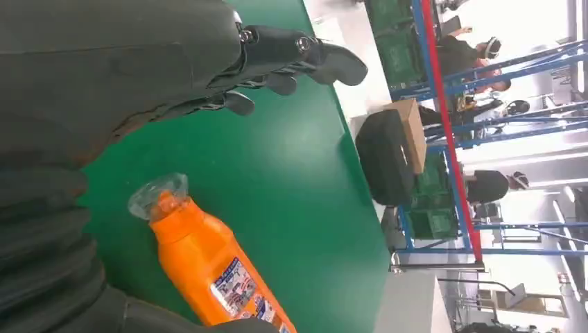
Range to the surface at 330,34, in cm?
80.6cm

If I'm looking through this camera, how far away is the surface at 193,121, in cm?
38.4cm

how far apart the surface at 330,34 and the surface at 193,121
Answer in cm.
56.7cm

